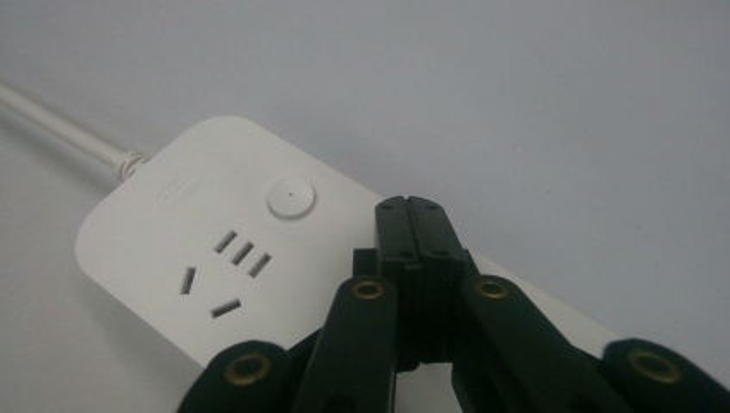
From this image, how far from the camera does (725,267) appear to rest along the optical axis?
0.15 meters

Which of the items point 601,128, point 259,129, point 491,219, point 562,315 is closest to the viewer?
point 562,315

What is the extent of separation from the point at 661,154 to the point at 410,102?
4.76 inches

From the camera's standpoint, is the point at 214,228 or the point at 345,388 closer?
the point at 345,388

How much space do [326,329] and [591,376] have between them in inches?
1.51

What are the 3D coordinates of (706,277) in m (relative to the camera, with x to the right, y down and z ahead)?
(0.135, 0.028, 0.146)

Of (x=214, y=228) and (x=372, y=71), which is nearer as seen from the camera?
(x=214, y=228)

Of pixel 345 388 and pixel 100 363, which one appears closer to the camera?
pixel 345 388

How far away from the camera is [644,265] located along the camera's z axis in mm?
147

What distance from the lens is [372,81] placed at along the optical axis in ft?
0.60

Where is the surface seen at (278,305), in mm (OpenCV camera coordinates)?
(-23, 26, 99)

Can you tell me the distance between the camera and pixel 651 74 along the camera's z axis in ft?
0.66

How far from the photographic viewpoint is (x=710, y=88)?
0.20 meters

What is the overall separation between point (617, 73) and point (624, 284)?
0.12m

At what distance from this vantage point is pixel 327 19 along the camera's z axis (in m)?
0.20

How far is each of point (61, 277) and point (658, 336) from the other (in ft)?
0.70

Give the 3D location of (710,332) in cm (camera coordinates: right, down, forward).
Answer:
(12.7, 4.6, 13.6)

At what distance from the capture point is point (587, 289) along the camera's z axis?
14.1 cm

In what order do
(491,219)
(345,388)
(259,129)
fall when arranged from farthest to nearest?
1. (491,219)
2. (259,129)
3. (345,388)

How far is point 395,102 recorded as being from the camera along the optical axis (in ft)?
0.59

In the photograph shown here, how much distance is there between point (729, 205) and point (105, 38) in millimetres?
304

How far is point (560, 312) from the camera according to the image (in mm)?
101

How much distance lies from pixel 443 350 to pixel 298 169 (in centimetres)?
7.1
